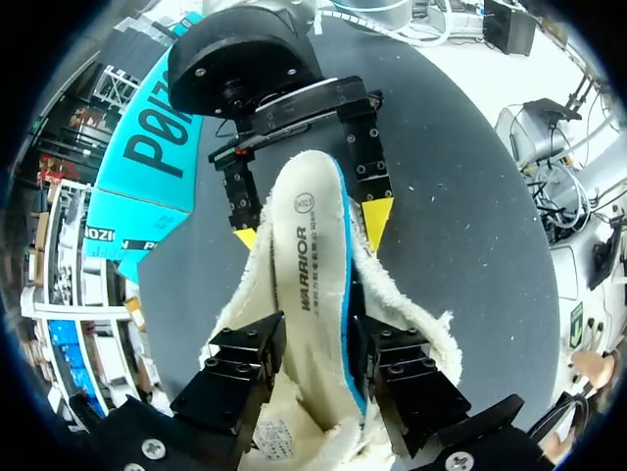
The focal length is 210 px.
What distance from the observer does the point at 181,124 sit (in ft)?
0.824

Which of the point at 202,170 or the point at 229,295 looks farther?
the point at 202,170

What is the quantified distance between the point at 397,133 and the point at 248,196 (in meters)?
0.136

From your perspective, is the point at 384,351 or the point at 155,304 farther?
the point at 155,304

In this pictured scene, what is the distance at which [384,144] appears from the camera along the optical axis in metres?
0.158

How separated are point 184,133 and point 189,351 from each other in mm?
342

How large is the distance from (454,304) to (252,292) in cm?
14.2

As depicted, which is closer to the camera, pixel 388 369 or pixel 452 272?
pixel 388 369

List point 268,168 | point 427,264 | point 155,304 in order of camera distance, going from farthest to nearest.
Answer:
point 155,304
point 268,168
point 427,264

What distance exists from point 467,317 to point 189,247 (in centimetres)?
31.0

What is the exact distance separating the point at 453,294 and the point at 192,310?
0.287 m

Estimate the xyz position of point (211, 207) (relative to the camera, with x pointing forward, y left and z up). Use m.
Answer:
(0.225, 0.132, 0.042)

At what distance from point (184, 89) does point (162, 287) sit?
30.7cm

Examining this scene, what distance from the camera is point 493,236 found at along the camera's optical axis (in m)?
0.119

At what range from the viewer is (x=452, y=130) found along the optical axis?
0.137m

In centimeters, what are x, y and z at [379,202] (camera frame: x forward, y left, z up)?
(11.9, -3.6, 2.3)

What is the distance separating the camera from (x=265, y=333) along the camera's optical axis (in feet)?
0.287

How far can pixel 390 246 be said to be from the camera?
14.9cm

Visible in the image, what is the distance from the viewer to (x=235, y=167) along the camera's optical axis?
0.468 ft

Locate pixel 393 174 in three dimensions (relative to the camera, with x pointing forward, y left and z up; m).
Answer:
(0.153, -0.059, 0.054)

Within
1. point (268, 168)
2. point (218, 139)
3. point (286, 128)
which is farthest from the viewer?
point (218, 139)

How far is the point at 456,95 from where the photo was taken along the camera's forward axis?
13.6 centimetres

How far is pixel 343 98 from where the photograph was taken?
99 mm
